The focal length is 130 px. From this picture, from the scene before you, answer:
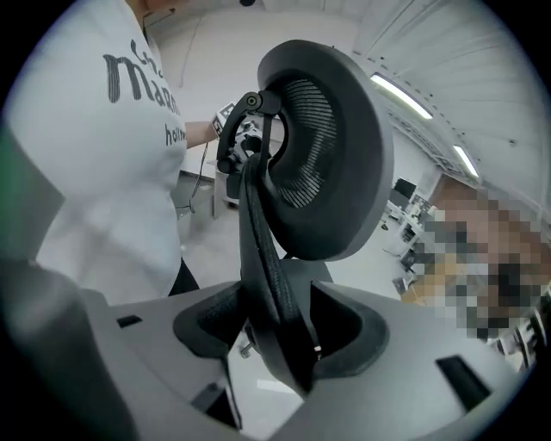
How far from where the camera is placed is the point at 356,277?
4.855ft

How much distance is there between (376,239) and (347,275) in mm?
1513

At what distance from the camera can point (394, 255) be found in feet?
6.685

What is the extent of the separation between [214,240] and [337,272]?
1.535 metres

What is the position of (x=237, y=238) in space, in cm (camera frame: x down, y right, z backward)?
(23.4, -50.1, -150.6)

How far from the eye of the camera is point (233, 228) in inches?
63.60

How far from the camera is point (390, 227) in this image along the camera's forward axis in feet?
10.065

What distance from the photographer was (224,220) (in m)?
1.688

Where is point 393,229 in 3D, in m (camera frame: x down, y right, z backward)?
(0.318, 3.331, -3.055)

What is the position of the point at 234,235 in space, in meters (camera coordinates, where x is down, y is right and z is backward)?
(0.207, -0.541, -1.528)

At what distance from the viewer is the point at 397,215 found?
3.805 metres

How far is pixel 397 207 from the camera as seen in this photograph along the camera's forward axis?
1990 mm

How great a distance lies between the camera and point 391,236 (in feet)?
8.709

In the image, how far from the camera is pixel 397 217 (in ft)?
12.571
